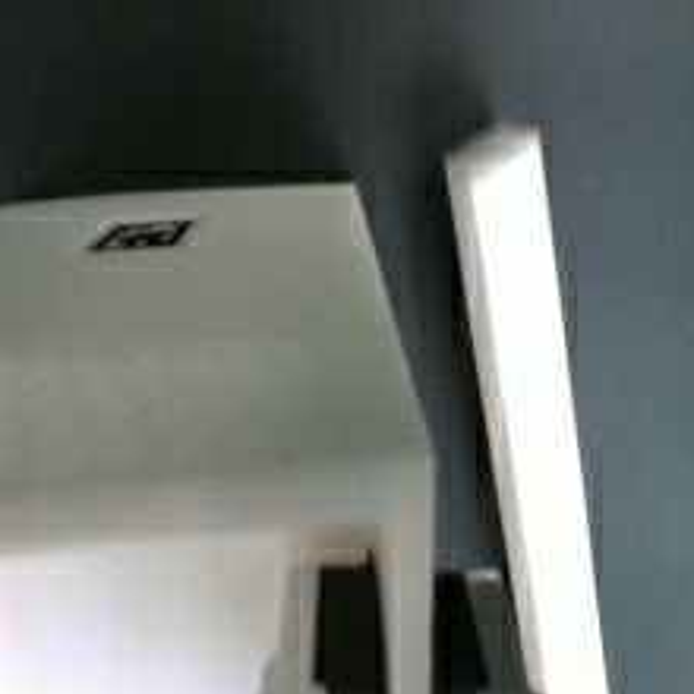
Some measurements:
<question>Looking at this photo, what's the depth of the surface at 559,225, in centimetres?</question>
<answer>Roughly 17.6 centimetres from the viewpoint.</answer>
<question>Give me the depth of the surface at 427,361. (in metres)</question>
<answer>I'd estimate 0.182 metres.</answer>
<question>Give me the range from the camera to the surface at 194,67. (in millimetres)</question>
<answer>160 millimetres from the camera.</answer>
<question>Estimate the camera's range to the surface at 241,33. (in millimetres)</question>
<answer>Roughly 159 millimetres.</answer>
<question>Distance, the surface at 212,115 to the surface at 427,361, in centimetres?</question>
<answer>I'd say 8.8 centimetres.</answer>
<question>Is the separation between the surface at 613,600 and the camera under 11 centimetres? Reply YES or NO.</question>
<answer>NO.</answer>
